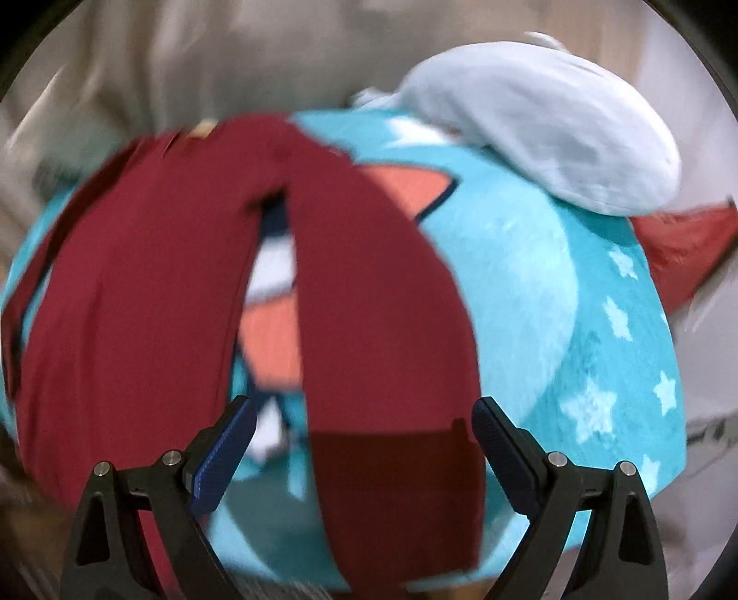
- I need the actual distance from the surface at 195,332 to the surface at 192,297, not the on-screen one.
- ~2.7 centimeters
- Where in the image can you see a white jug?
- I'd need a view that shows the white jug, and this one doesn't.
